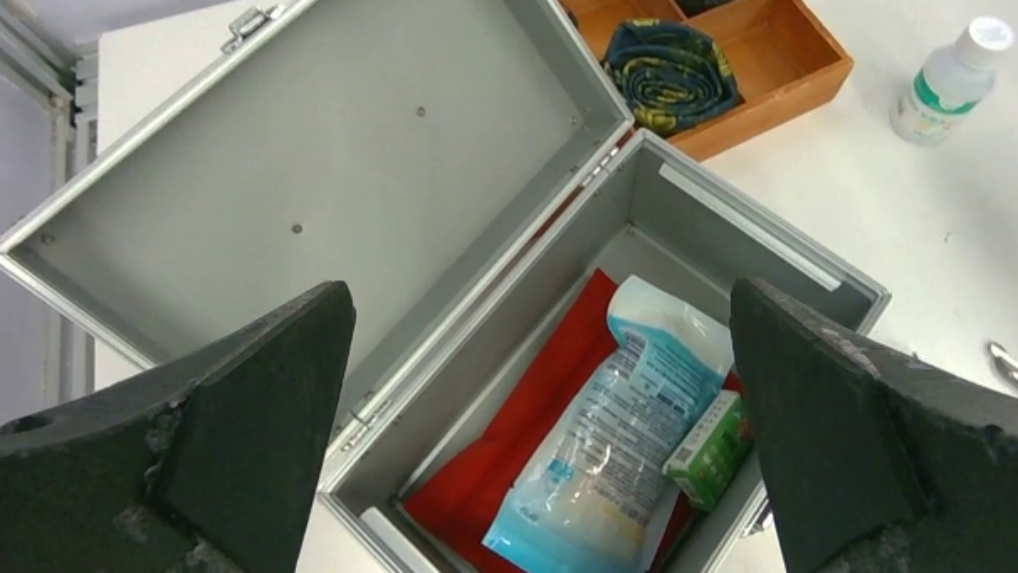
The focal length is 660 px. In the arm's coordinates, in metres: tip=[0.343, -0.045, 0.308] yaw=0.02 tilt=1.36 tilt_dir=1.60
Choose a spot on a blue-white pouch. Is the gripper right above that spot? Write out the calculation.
Blue-white pouch: at (577, 511)
Going straight down, the gripper lands at: (562, 442)
Error right in the picture ≈ 0.006 m
Error up in the picture ≈ -0.034 m
Picture right, in the arm's axes = (cos(yaw), sin(yaw)) = (cos(0.02), sin(0.02)) = (1.000, 0.020)
Picture up, in the arm's axes = (-sin(yaw), cos(yaw)) = (-0.020, 1.000)
Move = error right × picture right + error up × picture up = 0.006 × (1.000, 0.020) + (-0.034) × (-0.020, 1.000) = (0.007, -0.034) m
Goal = tip + move = (0.343, -0.045) + (0.007, -0.034) = (0.350, -0.079) m
Length of the move = √(0.007² + (-0.034)²) = 0.035 m
Lined up (within 0.02 m)? 0.035 ≥ 0.02, so no
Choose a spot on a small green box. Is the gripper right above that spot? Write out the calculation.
Small green box: at (703, 466)
Going straight down, the gripper lands at: (562, 442)
Error right in the picture ≈ 0.075 m
Error up in the picture ≈ -0.012 m
Picture right, in the arm's axes = (cos(yaw), sin(yaw)) = (cos(0.02), sin(0.02)) = (1.000, 0.020)
Picture up, in the arm's axes = (-sin(yaw), cos(yaw)) = (-0.020, 1.000)
Move = error right × picture right + error up × picture up = 0.075 × (1.000, 0.020) + (-0.012) × (-0.020, 1.000) = (0.075, -0.011) m
Goal = tip + move = (0.343, -0.045) + (0.075, -0.011) = (0.418, -0.056) m
Length of the move = √(0.075² + (-0.011)²) = 0.076 m
Lined up (within 0.02 m)? 0.076 ≥ 0.02, so no
